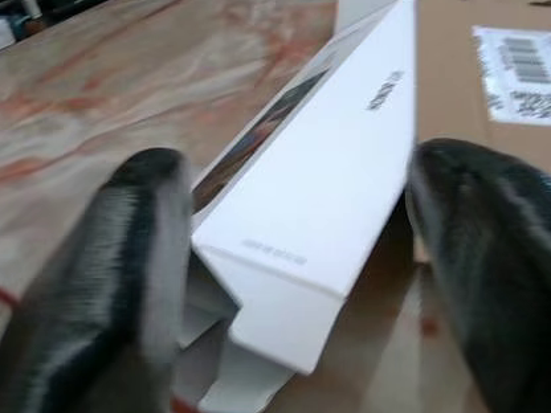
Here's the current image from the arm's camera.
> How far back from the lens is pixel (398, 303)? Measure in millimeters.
189 mm
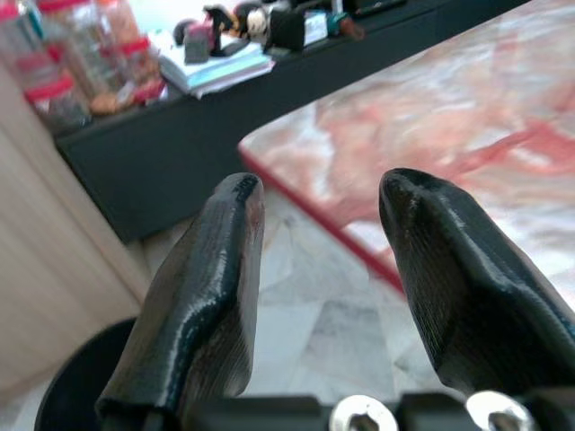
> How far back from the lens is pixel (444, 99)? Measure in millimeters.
314 mm
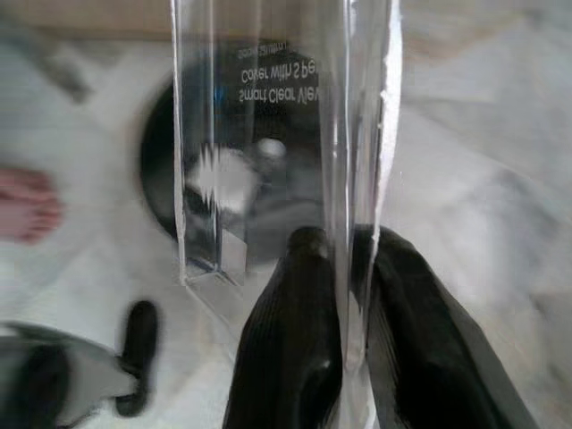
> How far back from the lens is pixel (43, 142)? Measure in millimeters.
811 mm
